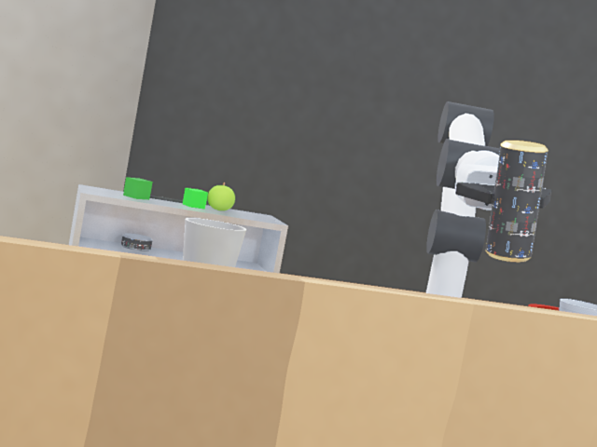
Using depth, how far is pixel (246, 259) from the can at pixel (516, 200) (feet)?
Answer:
About 6.0 ft.
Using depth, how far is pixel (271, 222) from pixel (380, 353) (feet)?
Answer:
About 6.8 ft.
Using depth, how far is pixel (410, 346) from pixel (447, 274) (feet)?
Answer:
About 2.7 ft.
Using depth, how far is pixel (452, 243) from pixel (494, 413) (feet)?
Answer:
About 2.5 ft.
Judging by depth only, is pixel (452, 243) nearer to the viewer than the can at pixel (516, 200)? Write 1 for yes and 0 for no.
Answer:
0
